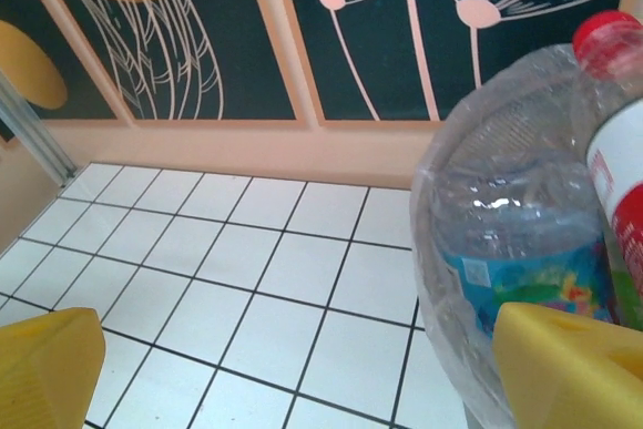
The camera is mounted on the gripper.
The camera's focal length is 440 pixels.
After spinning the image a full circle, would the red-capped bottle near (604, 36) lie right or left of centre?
right

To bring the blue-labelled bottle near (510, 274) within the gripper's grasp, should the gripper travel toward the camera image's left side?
no

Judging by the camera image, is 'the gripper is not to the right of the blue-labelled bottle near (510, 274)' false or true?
true

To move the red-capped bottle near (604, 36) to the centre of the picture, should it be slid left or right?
left

